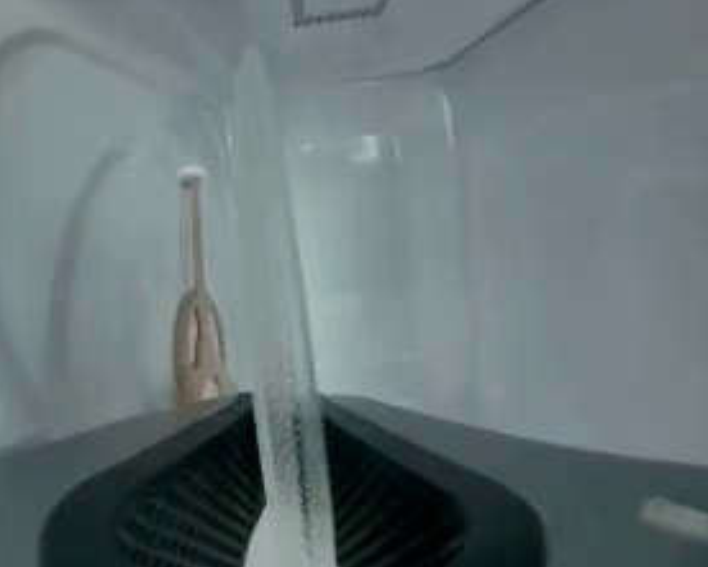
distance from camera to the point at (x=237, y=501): 10 centimetres
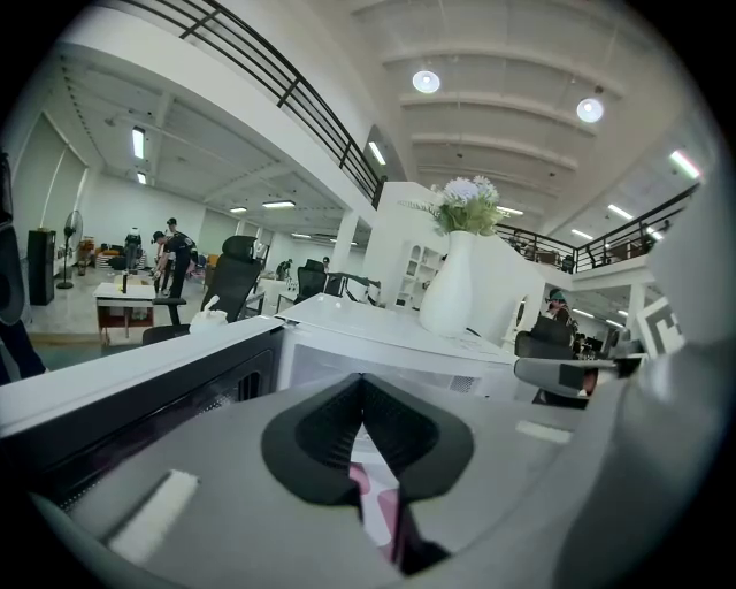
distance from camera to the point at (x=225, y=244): 96 centimetres
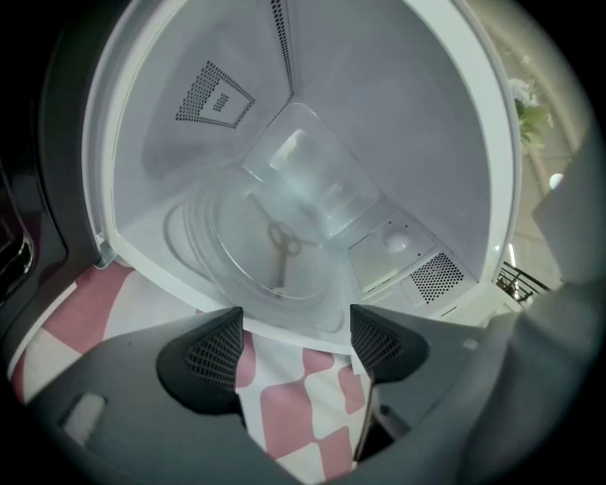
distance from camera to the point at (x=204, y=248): 11 centimetres
